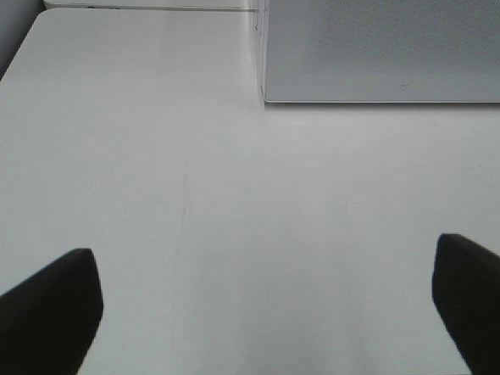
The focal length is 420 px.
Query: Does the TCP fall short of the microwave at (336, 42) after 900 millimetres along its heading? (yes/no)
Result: no
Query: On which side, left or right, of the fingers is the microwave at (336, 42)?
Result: right
